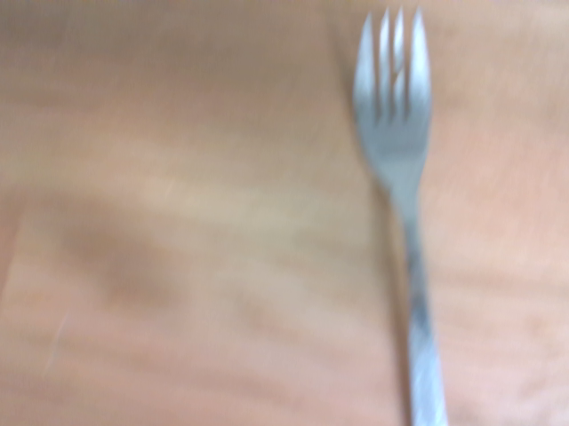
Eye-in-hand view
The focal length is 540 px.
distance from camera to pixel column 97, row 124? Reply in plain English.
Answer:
Seen from the camera, pixel column 97, row 124 lies at a depth of 20.5 cm.
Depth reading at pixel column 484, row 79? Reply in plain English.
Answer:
The camera sees pixel column 484, row 79 at a depth of 20.3 cm.
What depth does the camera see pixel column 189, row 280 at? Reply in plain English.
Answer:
The estimated depth of pixel column 189, row 280 from the camera is 20.0 cm.
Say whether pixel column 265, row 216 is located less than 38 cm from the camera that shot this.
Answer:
yes
